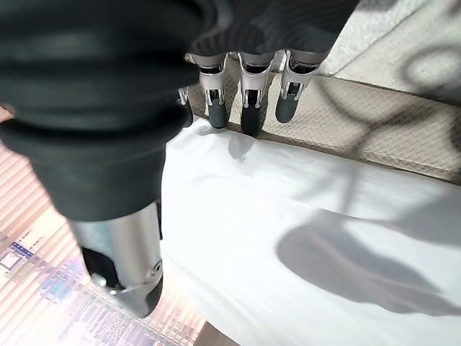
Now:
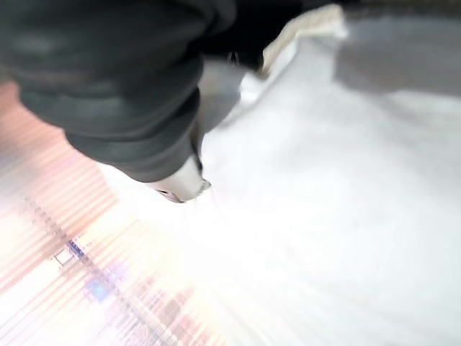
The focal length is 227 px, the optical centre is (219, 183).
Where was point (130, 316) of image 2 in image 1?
[97, 306]
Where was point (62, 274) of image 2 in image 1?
[11, 279]
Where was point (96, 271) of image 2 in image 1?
[50, 269]
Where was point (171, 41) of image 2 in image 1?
on the gripper
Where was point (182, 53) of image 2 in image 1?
on the gripper
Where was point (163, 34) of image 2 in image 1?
on the gripper
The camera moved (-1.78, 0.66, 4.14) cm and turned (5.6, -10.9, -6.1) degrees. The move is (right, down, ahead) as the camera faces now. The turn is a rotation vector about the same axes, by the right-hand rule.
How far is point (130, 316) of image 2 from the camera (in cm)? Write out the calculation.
Match in image 1: (97, 306)
Lens distortion: small
With the camera's turn undone = (97, 306) rotated by (-5.6, 10.9, 6.1) degrees = (130, 313)
Parallax in y = 313 - 316 = -3 px, too small to triangulate
Estimated depth ≈ 85.4 cm
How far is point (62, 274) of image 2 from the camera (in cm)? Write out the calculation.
Match in image 1: (11, 279)
Lens distortion: small
With the camera's turn undone = (11, 279) rotated by (-5.6, 10.9, 6.1) degrees = (65, 272)
Parallax in x = 65 - 62 = 3 px, too small to triangulate
Estimated depth ≈ 87.7 cm
